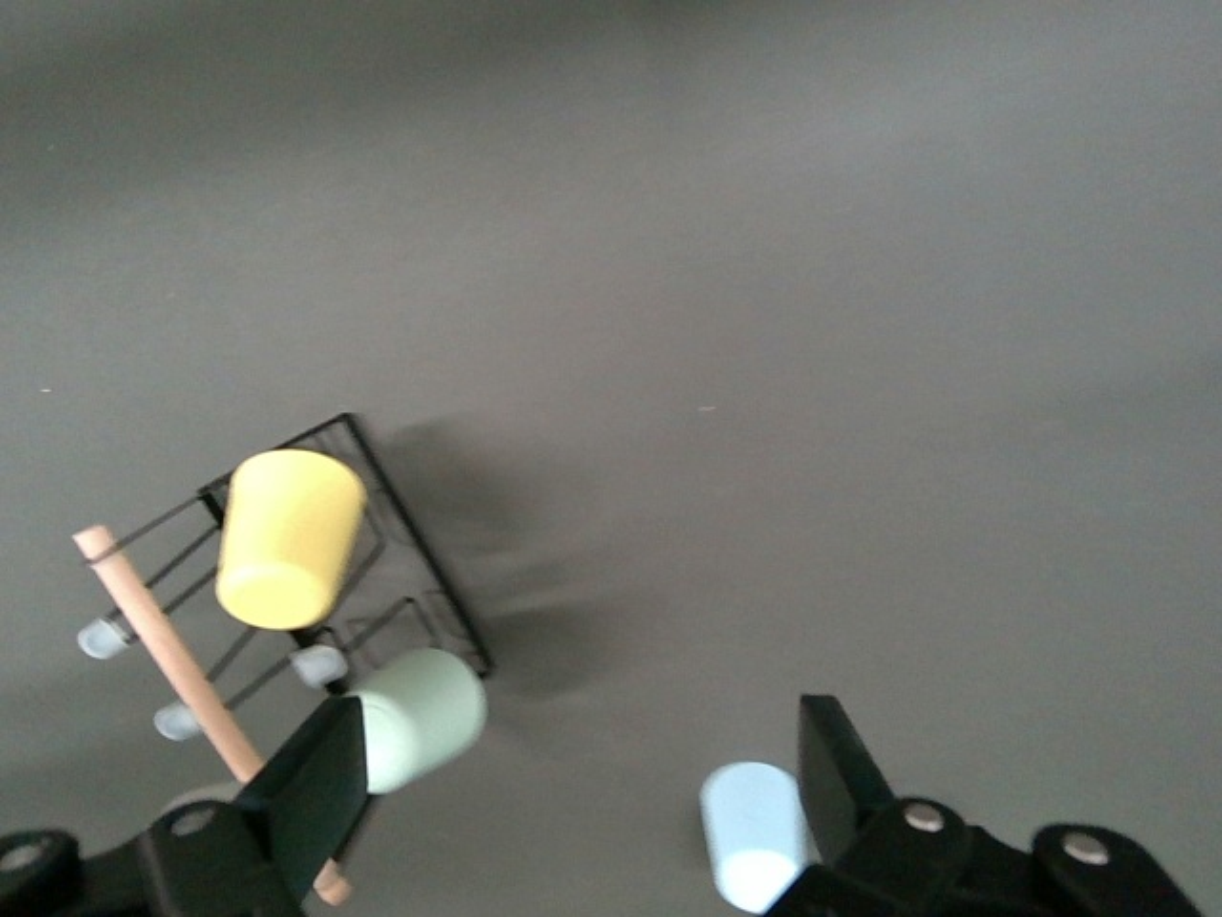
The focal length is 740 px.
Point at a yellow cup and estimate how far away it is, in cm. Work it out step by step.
Location: (294, 507)
Endpoints: (276, 629), (303, 452)
Apparent span = √((303 − 276)² + (629 − 452)²) = 179 px
True span ≈ 10.3 cm
Distance from the camera = focal length × true span ÷ apparent span = 740 × 10.3 ÷ 179 = 42.6 cm
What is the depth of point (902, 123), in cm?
44.7
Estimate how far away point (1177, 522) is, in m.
0.51
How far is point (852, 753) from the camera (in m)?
0.12
